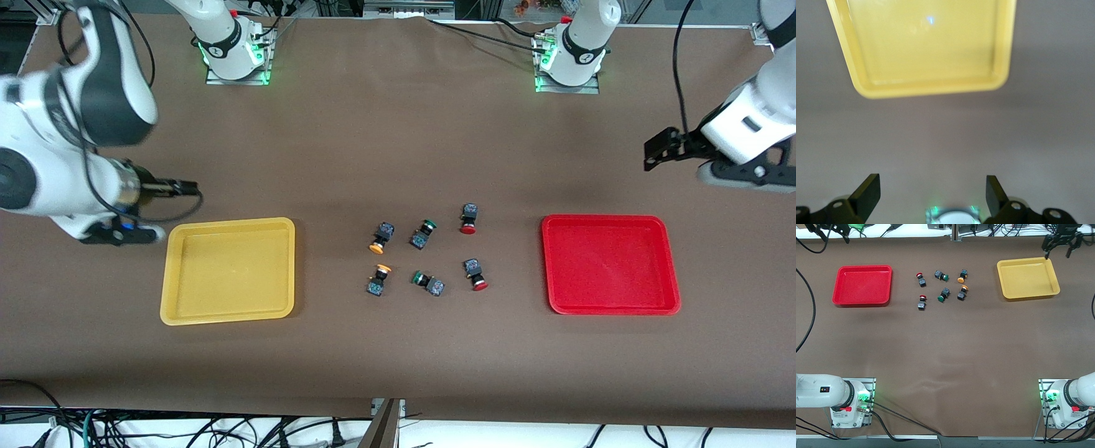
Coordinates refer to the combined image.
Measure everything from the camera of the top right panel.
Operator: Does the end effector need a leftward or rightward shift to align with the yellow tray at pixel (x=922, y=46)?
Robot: left
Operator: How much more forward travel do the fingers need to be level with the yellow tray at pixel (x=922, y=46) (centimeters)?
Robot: 23.6
